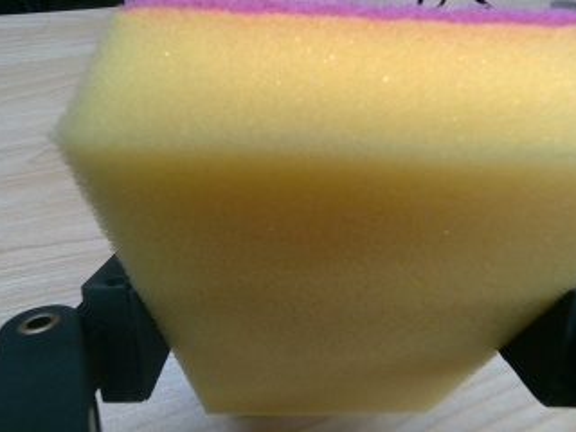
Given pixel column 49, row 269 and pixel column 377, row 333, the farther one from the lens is pixel column 49, row 269.
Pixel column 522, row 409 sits 15.3cm from the camera.
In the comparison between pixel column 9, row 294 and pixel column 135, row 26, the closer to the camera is pixel column 135, row 26.
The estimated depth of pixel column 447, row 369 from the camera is 8.4cm.
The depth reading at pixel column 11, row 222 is 19.0cm.
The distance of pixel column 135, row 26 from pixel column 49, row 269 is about 16.9cm.
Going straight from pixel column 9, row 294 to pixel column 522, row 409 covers 21.7cm.
